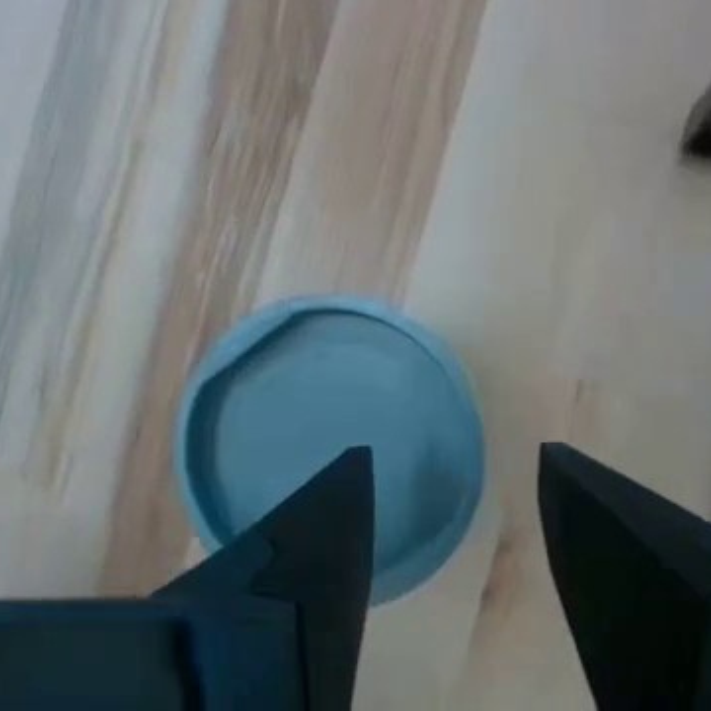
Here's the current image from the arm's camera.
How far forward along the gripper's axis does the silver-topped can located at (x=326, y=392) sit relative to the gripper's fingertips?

3.8 centimeters

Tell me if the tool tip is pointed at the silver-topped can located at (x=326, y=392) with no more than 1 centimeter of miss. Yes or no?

No

